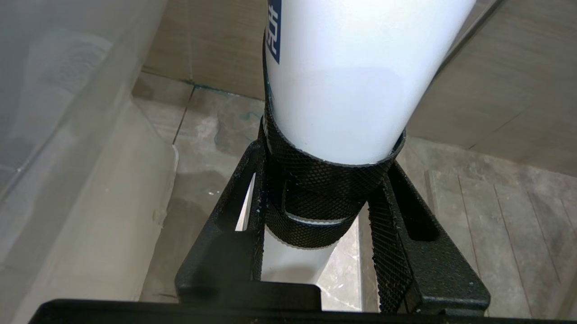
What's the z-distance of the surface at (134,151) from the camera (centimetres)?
Around 31.2 cm
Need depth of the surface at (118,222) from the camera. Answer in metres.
Around 0.291 m
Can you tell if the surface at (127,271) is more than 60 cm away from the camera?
No
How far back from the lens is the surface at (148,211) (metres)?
Around 0.378 m
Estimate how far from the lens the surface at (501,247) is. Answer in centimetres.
Around 53.7 cm
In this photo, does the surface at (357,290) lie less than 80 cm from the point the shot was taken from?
Yes
